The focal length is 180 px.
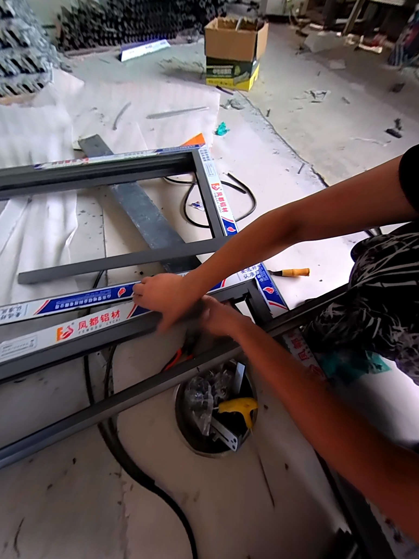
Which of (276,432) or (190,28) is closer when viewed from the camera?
(276,432)

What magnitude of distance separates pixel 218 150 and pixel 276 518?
1.252 m

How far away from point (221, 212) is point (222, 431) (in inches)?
21.19

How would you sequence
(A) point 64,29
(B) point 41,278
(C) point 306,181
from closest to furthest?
(B) point 41,278
(C) point 306,181
(A) point 64,29

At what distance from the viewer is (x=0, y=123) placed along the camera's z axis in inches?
42.28

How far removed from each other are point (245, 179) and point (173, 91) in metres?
0.843

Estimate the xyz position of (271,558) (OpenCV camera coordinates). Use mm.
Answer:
(109, 489, 313)

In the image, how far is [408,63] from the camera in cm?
133.8

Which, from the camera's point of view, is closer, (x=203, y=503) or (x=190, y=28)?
(x=203, y=503)

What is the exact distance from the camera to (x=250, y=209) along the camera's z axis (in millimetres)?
736

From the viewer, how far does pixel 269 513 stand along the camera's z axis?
35.7cm

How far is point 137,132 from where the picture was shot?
100.2 centimetres

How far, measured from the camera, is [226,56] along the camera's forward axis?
3.680 ft

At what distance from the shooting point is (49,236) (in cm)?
64.2

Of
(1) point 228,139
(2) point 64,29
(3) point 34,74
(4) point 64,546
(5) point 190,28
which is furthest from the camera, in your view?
(5) point 190,28

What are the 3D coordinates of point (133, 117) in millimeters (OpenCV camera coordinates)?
(-456, -965, 1065)

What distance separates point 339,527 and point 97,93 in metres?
2.207

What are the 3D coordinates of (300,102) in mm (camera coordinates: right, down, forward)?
(583, -1129, 1140)

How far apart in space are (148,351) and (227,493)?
34.8 cm

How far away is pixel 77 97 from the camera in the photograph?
124.6 cm

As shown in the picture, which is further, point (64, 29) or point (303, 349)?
point (64, 29)

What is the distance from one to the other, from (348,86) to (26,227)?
6.702 ft

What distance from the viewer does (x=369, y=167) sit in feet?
2.918
